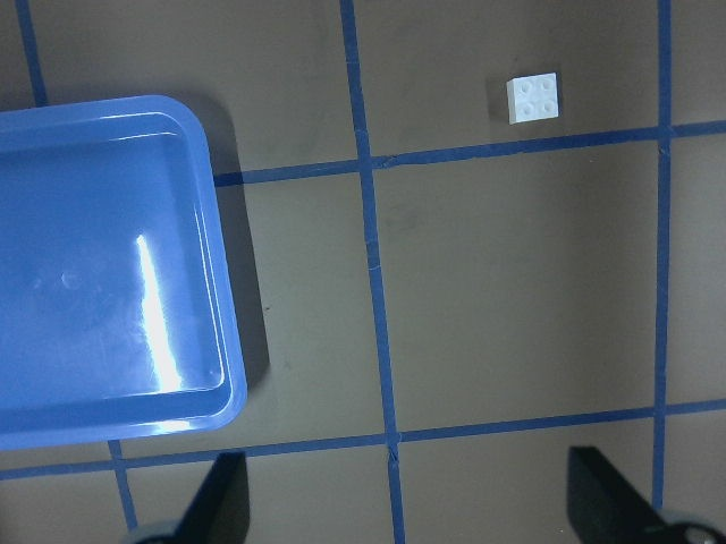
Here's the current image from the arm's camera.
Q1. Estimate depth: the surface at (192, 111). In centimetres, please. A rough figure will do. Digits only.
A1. 38

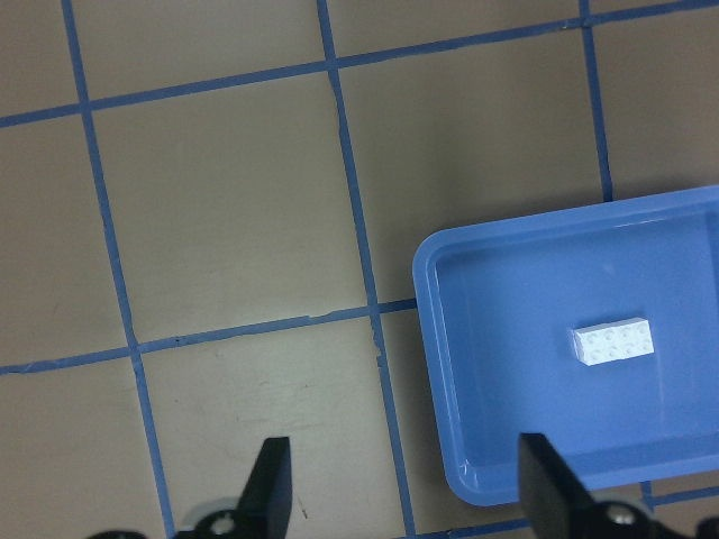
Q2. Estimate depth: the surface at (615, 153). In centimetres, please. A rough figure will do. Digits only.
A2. 50

